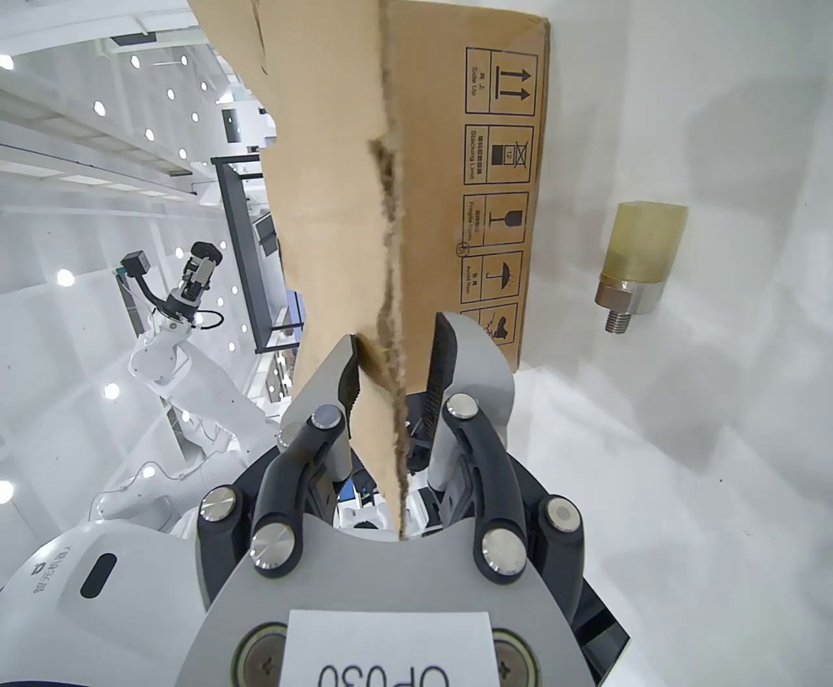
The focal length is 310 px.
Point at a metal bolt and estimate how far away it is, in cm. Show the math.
Position in the image: (641, 255)
Edges: (605, 258), (668, 275)
Apparent size = sqrt((668 - 605)^2 + (275 - 258)^2) = 65 px
Physical size ≈ 2.6 cm
Distance = focal length * physical size / apparent size = 310 * 2.6 / 65 = 12.4 cm
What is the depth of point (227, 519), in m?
0.07
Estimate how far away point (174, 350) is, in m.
0.60
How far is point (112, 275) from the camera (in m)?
4.21
